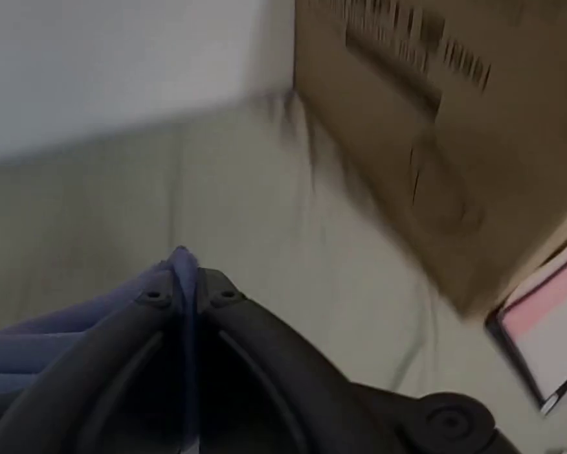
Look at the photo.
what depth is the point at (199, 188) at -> I'd estimate 56.4 cm.
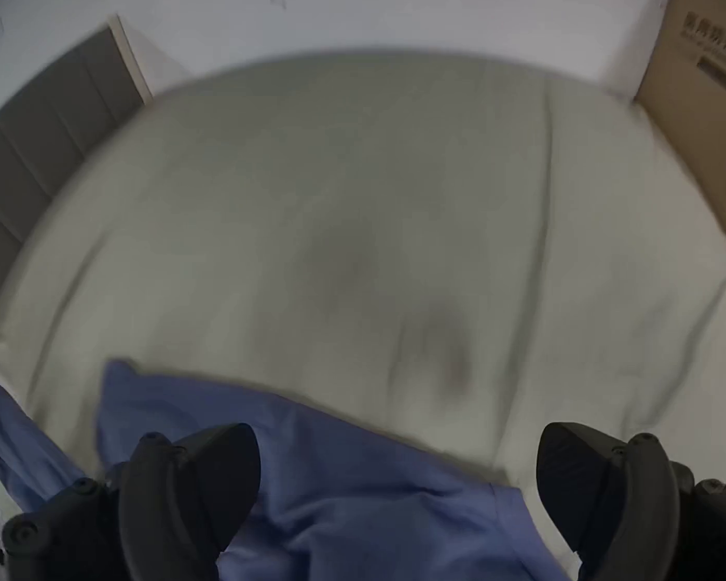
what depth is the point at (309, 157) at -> I'd estimate 28.6 cm.
